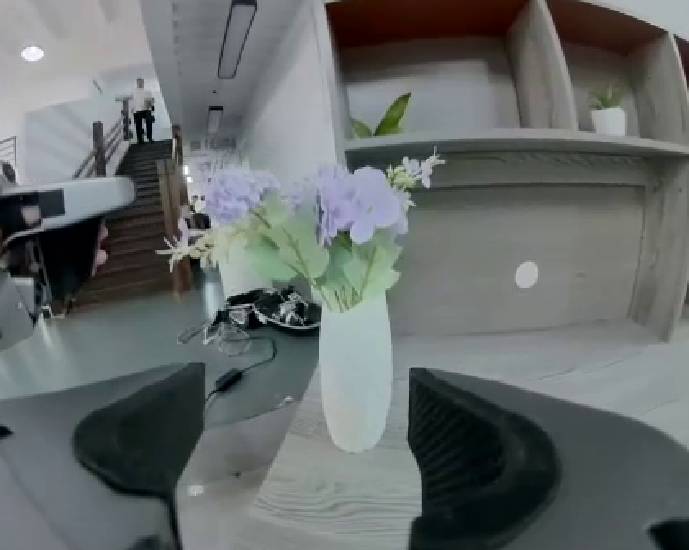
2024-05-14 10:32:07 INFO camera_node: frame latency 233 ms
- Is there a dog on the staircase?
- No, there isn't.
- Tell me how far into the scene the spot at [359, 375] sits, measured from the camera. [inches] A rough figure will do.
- 9 inches
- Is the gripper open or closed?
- The gripper is open.
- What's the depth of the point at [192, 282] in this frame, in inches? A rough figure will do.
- 87 inches
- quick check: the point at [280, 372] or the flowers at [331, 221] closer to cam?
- The flowers at [331, 221]
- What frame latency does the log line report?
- 233 ms
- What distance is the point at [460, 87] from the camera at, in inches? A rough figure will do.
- 13 inches
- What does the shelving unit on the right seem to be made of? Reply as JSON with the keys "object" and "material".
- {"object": "shelving unit", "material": "wood or wood-effect board"}
